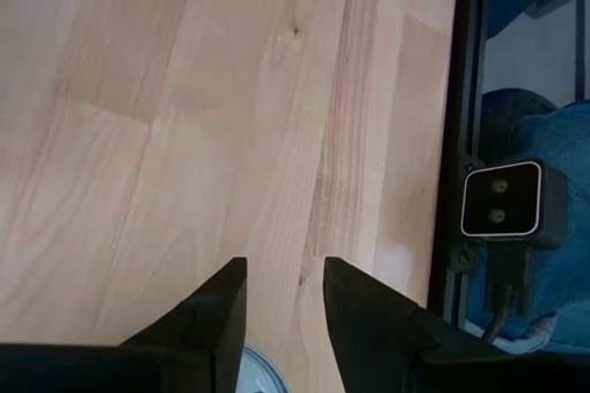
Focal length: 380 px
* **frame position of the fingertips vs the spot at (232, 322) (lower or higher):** Higher.
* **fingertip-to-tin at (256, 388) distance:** 76 millimeters.
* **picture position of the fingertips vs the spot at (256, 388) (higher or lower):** Higher.
